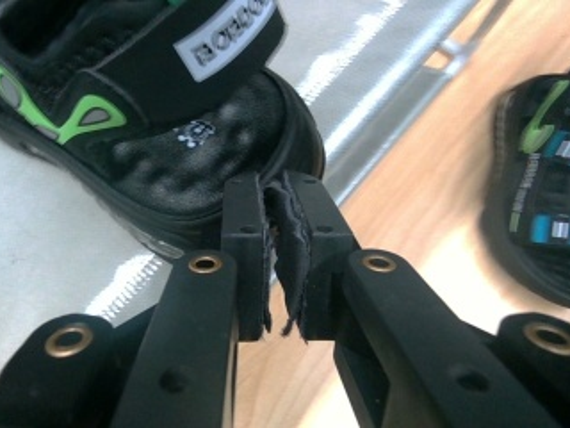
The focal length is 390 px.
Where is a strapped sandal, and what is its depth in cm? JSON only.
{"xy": [551, 229], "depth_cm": 25.7}
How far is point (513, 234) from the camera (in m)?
0.28
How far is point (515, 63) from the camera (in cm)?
34.9
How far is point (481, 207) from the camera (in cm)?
31.8
